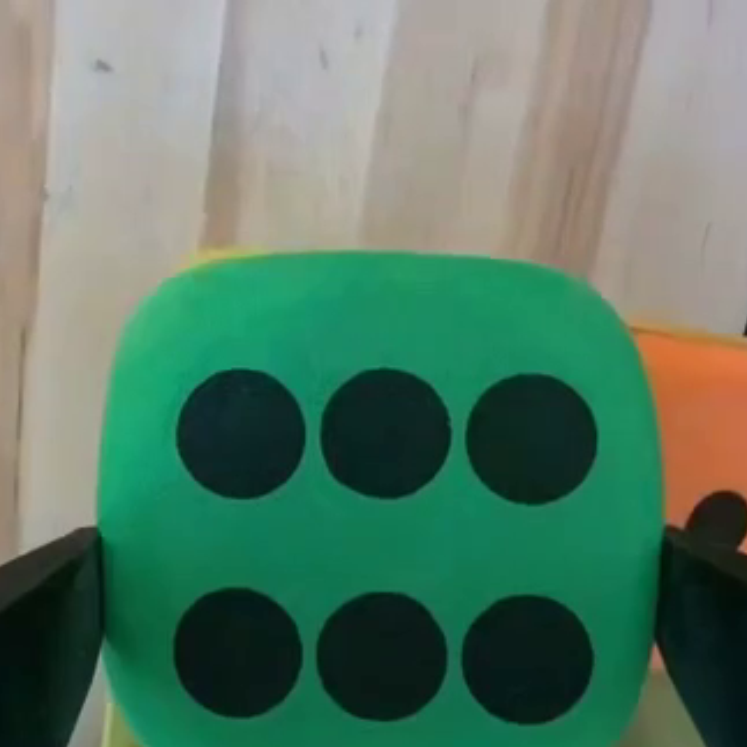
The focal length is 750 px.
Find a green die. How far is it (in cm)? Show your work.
Position in the image: (380, 447)
Opposite edges: (102, 535), (660, 535)
Size in pixels = 660 - 102 = 558 px
True size ≈ 7.3 cm
Distance from the camera = focal length · true size / size in pixels = 750 · 7.3 / 558 = 9.8 cm
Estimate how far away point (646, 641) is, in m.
0.100
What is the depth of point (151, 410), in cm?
9.6
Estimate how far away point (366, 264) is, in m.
0.097
